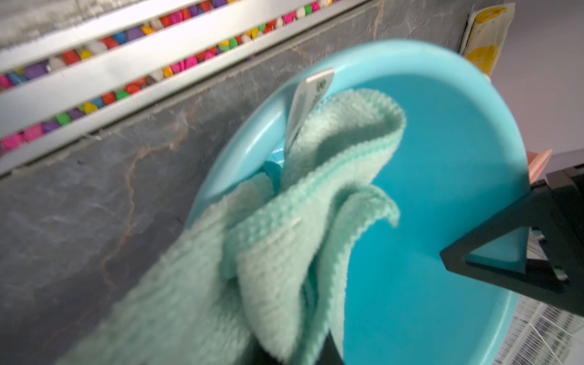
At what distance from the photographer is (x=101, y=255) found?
0.20 metres

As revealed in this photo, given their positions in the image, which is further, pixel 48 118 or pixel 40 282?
pixel 40 282

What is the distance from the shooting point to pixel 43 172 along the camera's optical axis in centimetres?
15.7

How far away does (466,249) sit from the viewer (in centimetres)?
14.2

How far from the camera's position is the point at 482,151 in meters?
0.13

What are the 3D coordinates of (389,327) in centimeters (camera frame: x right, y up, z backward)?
(7.7, -10.7, -17.2)

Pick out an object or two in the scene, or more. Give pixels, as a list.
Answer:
- mint-green cloth (299, 222)

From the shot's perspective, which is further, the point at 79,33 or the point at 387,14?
the point at 387,14

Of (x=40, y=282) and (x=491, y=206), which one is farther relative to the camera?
(x=40, y=282)

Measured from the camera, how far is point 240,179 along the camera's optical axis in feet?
0.25

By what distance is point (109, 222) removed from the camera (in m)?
0.19

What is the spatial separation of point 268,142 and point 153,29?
156 mm

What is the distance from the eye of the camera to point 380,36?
0.28m

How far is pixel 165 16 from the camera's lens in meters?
0.16

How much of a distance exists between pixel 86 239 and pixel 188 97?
0.15m

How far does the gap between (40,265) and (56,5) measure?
18.4 cm

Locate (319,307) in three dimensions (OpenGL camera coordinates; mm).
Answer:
(8, -34, -64)
